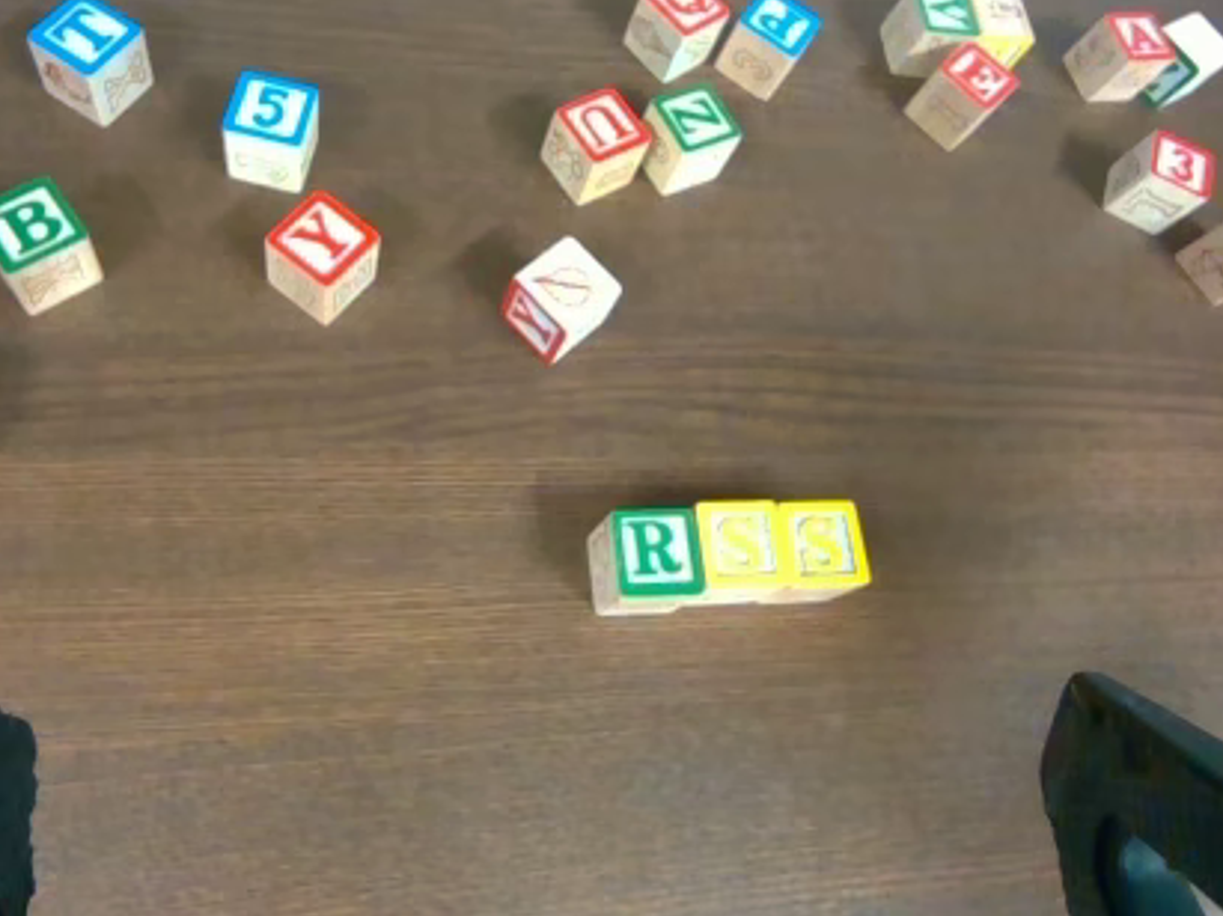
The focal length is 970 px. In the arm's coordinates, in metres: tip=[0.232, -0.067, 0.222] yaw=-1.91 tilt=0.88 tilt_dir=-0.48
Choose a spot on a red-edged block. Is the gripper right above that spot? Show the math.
Red-edged block: pixel (319, 245)
Spot straight below the gripper: (372, 804)
Error right in the picture: about -0.032 m
Error up in the picture: about 0.185 m
Picture right, in the arm's axes = (cos(yaw), sin(yaw)) = (cos(-1.91), sin(-1.91)) = (-0.333, -0.943)
Picture up, in the arm's axes = (-sin(yaw), cos(yaw)) = (0.943, -0.333)
Move = error right * picture right + error up * picture up = -0.032 * (-0.333, -0.943) + 0.185 * (0.943, -0.333) = (0.185, -0.031) m
Target = tip + move = (0.232, -0.067) + (0.185, -0.031) = (0.417, -0.098) m
Distance to move = sqrt(0.185^2 + (-0.031)^2) = 0.188 m
Lined up (within 0.02 m)? 0.188 >= 0.02, so no
